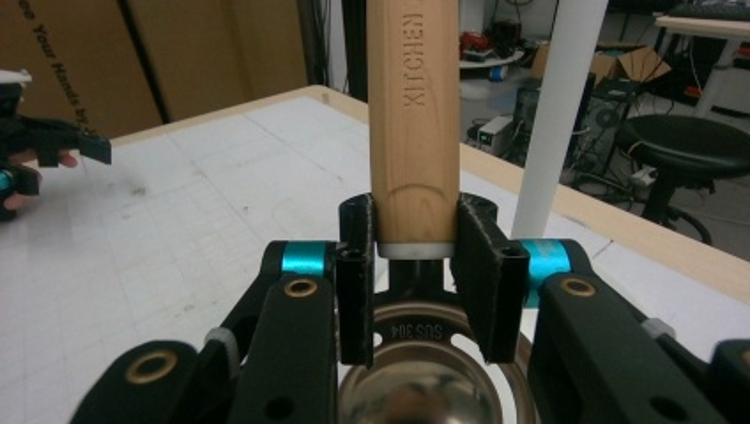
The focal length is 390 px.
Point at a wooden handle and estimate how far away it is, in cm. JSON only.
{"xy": [413, 25], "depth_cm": 9.6}
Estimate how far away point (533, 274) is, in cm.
7.8
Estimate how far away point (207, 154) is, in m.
0.561
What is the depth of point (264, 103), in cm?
77.4
